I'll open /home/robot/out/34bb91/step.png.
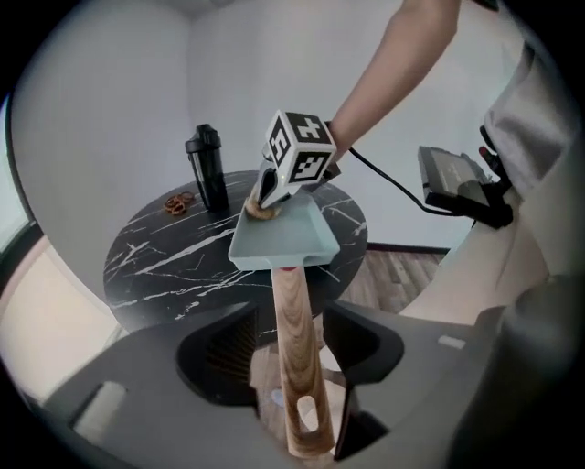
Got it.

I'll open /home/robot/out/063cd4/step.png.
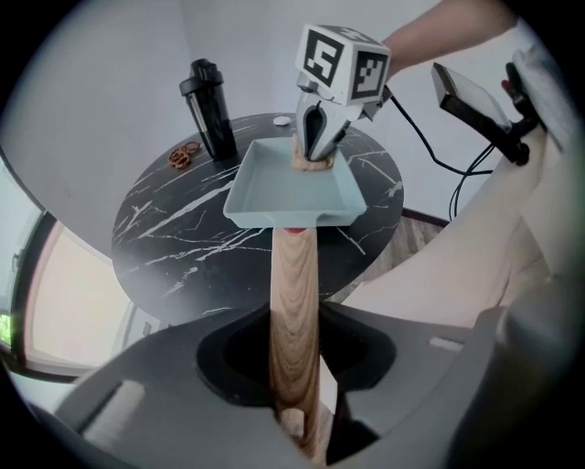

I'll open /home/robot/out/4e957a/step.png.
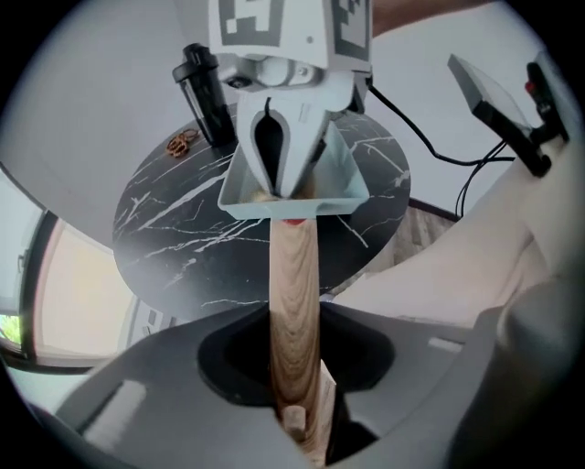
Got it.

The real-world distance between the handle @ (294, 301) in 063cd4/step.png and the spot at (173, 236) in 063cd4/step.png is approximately 21.1 centimeters.
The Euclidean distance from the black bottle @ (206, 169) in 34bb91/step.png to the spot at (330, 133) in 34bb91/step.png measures 28.7 centimeters.
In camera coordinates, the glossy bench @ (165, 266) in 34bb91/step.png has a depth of 19.9 centimeters.
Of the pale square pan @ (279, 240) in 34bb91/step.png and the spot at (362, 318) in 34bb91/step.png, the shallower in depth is the spot at (362, 318) in 34bb91/step.png.
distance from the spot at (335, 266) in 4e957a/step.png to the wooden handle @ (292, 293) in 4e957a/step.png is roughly 6.6 centimeters
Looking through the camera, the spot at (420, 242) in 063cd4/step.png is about 95.5 centimeters away.
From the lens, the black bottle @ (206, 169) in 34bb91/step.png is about 28.7 centimeters away.
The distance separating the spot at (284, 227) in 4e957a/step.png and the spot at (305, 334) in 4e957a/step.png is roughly 8.3 centimeters.
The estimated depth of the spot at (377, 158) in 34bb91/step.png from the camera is 76.6 centimeters.
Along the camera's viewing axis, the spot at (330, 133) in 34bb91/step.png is 17.8 centimeters out.
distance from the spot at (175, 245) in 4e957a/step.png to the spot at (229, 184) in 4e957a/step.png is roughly 11.6 centimeters
